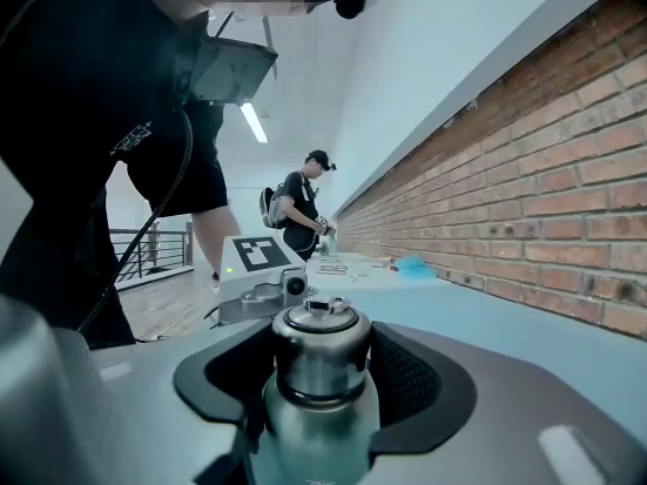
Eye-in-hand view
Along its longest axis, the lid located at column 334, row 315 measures 37 millimeters.
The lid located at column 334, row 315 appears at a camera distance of 86 millimeters.
